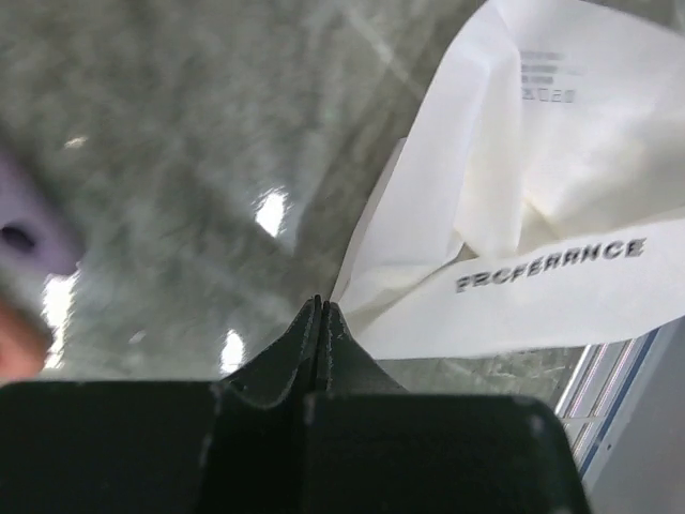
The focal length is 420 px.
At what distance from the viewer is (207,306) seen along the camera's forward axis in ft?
0.528

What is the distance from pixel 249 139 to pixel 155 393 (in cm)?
12.6

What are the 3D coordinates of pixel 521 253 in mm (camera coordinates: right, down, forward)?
(78, -3, 179)

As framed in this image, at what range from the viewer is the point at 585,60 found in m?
0.175

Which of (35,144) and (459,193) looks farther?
(459,193)

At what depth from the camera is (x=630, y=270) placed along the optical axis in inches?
7.01

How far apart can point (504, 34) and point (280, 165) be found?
0.097 metres

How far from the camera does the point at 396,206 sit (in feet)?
0.547

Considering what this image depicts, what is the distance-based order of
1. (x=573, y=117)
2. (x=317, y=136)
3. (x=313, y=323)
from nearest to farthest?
(x=313, y=323)
(x=317, y=136)
(x=573, y=117)

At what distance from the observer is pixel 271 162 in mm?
152

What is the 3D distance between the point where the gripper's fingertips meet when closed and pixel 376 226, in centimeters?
4.1

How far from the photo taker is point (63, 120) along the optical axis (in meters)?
0.124

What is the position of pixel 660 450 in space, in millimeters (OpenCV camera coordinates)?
(287, 171, 371)

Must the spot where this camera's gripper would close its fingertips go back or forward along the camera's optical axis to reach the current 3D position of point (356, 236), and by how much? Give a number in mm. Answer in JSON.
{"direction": "forward", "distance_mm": 23}

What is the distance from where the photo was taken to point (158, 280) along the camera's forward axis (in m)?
0.150

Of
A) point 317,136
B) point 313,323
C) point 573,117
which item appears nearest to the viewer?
point 313,323

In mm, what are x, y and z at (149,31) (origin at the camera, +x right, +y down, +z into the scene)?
(-58, -69, 125)

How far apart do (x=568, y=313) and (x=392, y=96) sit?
123 millimetres

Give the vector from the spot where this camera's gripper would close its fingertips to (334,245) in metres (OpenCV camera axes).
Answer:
(0.003, -0.023, 0.024)

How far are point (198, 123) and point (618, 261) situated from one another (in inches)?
6.91

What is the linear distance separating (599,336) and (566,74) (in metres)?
0.118

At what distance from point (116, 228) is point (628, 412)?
36.9cm

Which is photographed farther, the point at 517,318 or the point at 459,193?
the point at 517,318

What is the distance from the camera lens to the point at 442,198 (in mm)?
166

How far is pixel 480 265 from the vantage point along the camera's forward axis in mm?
176

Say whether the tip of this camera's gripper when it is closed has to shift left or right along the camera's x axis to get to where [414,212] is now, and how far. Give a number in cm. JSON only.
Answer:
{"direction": "right", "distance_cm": 3.5}

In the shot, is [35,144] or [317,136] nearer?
[35,144]
